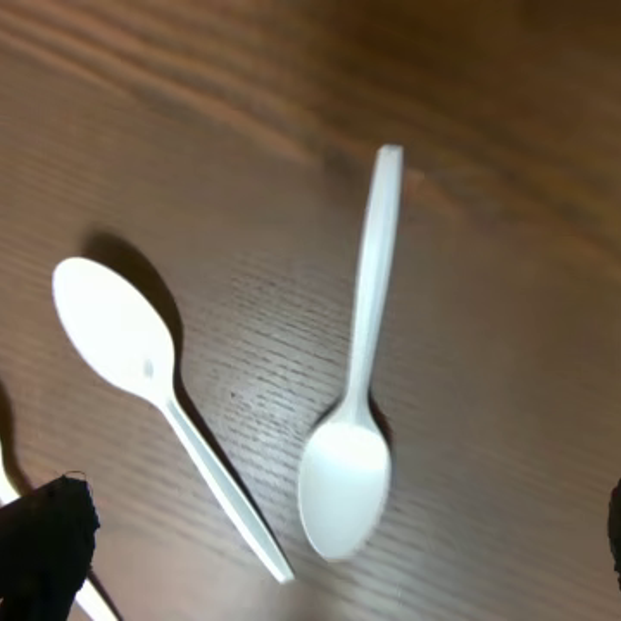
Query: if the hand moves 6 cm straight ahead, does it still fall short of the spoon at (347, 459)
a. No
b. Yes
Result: b.
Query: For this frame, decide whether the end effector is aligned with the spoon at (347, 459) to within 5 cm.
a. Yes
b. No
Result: b.
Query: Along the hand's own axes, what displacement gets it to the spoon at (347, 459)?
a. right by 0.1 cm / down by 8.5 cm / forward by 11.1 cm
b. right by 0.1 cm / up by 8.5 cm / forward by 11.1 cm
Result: a.
